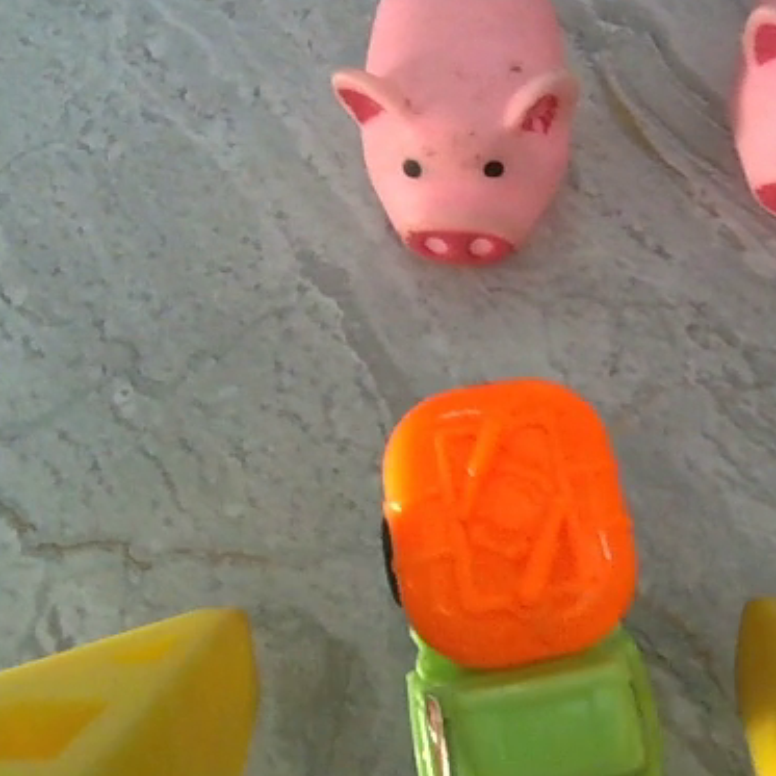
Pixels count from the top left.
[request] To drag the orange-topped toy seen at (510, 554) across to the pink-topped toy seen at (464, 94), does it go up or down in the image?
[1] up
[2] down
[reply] 1
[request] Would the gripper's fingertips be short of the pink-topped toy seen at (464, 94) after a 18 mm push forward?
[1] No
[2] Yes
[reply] 2
